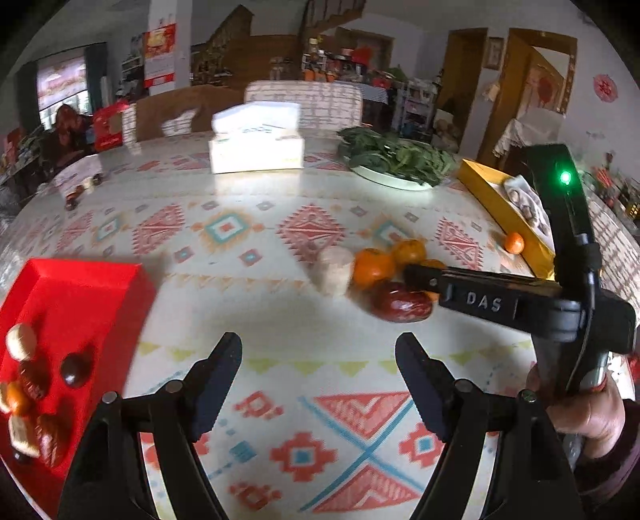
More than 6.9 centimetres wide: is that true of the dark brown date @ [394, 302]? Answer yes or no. no
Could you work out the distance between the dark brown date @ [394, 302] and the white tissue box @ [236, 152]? about 29.6 centimetres
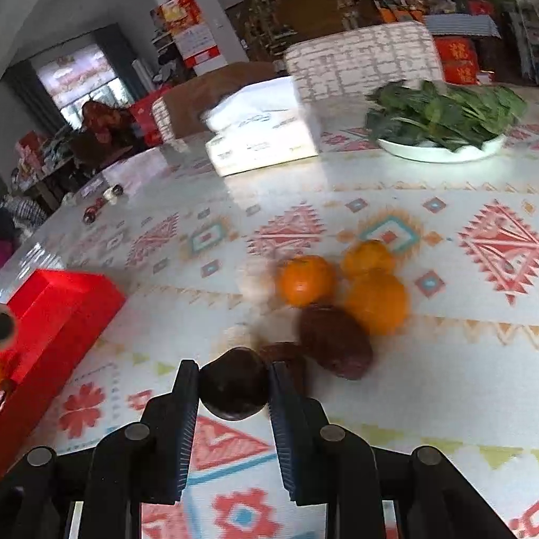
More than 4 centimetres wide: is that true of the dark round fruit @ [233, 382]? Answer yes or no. no
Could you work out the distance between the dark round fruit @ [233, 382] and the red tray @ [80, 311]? about 21.3 centimetres
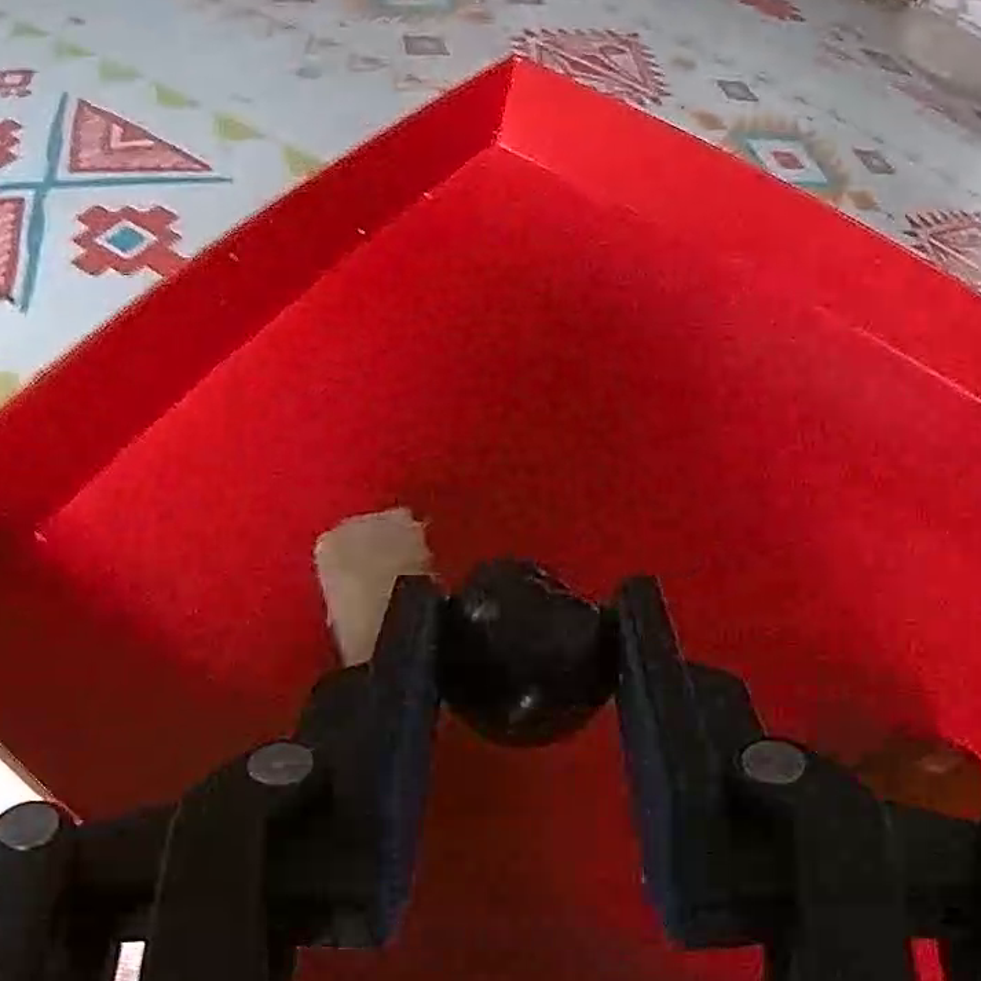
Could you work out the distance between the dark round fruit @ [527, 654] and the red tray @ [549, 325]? about 11.9 centimetres
